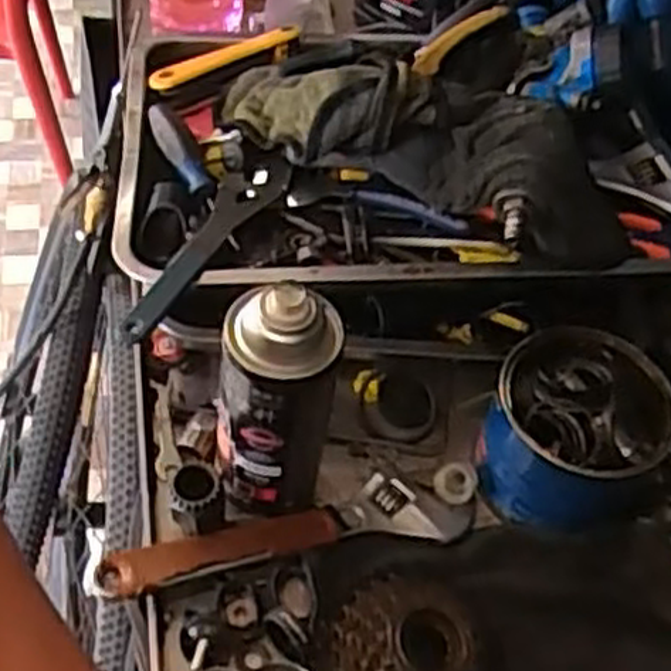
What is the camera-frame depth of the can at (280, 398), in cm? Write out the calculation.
Edges: (287, 282), (268, 515)
Physical size parallel to the image plane ≈ 13.3 cm
Size in the image = √((287 - 268)² + (515 - 282)²) = 234 px
Focal length ≈ 1020 px
Depth = focal length × physical size / size in the image = 1020 × 13.3 / 234 = 58.0 cm
